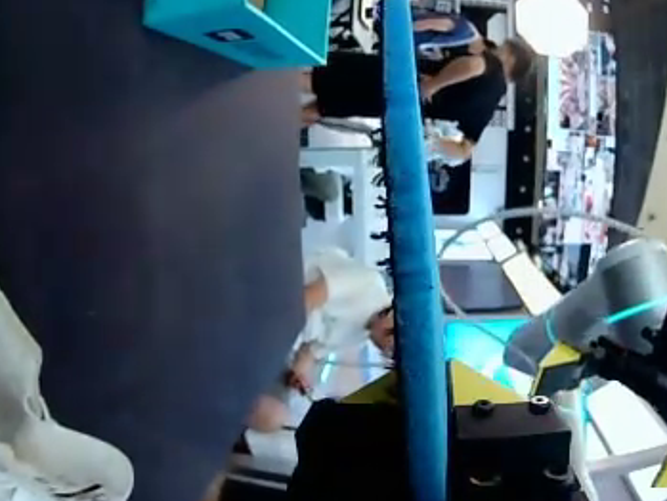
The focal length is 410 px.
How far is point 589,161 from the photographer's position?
5.56 meters

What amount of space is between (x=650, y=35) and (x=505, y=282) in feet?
15.63

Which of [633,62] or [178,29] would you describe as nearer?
[178,29]

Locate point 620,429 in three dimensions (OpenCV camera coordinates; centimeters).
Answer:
(248.2, 177.5, 278.2)

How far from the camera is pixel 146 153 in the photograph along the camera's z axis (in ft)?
1.44

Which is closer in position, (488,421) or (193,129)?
(488,421)

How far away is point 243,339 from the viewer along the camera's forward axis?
29.09 inches

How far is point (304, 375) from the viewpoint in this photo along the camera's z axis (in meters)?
1.58

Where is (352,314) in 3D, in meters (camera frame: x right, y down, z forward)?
(0.070, 0.251, 1.585)

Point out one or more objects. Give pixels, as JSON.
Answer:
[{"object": "insole", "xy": [411, 218]}]

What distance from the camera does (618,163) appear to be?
5284mm

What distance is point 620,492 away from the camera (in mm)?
2042

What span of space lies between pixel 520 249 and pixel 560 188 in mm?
1623

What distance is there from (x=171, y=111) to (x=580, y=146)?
6.77 meters

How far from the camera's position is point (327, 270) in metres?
1.58

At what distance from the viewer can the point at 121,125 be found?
387 millimetres

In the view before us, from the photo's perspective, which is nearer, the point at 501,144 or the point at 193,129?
the point at 193,129

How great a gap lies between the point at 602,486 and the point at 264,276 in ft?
9.82
